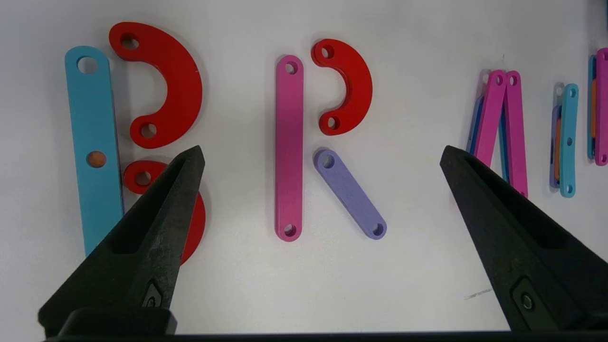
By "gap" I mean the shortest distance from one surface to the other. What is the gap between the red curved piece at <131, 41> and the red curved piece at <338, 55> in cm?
7.9
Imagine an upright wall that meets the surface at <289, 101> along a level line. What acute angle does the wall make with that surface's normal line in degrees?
3
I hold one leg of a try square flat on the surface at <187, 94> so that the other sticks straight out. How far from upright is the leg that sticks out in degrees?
0
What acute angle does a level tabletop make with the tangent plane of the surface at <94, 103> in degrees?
0
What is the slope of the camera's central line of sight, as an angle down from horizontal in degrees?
68
